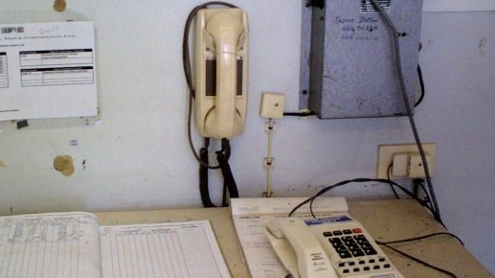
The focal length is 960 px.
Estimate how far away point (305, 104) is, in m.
2.03
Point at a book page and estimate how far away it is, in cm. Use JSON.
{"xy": [164, 269], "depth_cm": 177.2}
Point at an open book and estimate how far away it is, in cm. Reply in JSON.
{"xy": [84, 269], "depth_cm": 171.4}
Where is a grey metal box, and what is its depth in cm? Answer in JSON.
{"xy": [362, 53], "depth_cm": 194.0}
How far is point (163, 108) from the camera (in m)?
2.01
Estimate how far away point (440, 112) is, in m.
2.07
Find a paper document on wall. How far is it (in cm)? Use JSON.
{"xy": [12, 71], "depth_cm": 196.2}
